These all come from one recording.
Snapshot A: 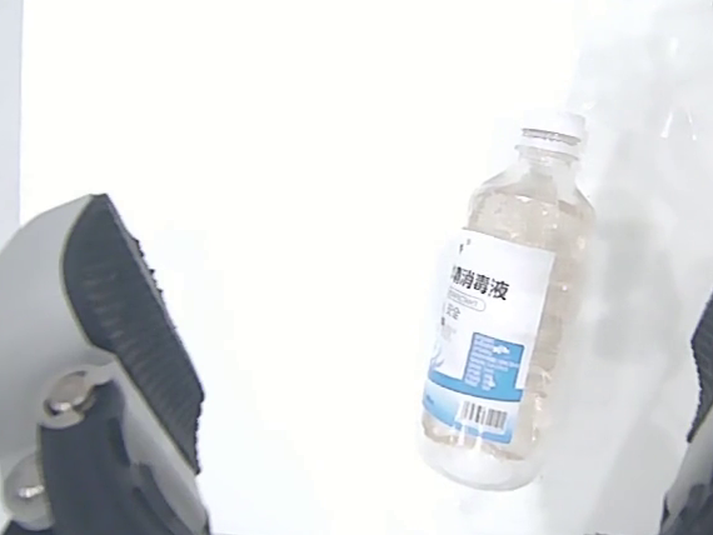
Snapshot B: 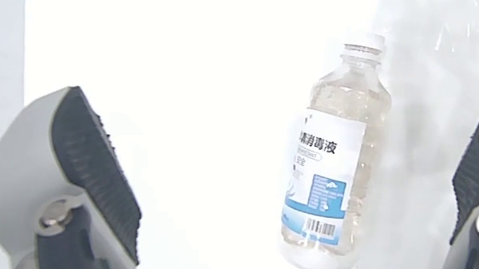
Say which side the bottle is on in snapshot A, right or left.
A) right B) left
A)
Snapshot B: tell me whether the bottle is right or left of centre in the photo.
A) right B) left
A)
